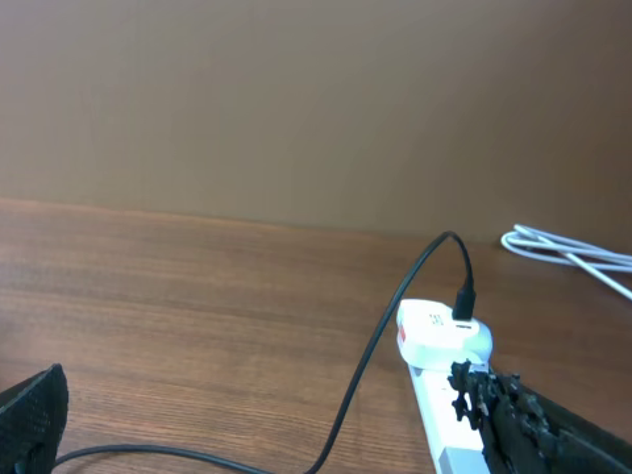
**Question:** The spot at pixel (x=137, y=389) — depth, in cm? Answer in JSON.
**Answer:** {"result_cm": 31.7}

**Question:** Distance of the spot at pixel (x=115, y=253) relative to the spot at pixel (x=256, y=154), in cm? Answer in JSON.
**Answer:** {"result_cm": 23.0}

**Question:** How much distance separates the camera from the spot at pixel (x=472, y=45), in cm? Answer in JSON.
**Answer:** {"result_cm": 54.3}

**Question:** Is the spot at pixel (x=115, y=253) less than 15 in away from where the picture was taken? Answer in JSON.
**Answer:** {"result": false}

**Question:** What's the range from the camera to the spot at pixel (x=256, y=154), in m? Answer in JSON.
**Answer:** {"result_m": 0.593}

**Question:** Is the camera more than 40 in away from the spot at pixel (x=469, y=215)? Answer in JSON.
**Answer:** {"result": false}

